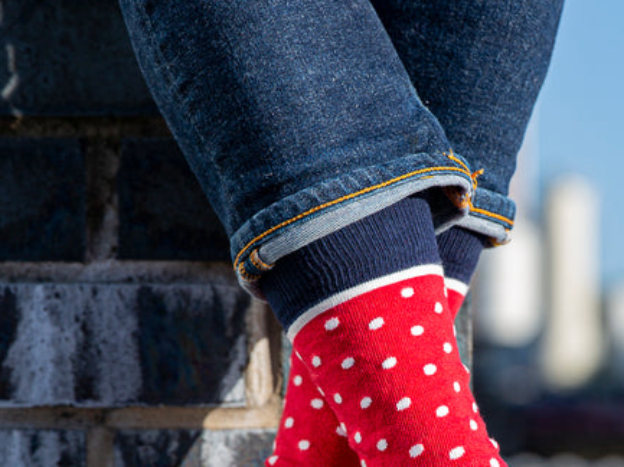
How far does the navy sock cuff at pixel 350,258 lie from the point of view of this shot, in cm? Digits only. 80
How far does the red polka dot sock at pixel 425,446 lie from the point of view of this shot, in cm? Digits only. 82
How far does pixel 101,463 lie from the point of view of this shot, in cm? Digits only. 102
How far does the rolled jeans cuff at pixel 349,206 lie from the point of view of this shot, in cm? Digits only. 79
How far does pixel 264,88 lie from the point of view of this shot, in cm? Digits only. 79
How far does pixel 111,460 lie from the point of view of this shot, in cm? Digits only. 102
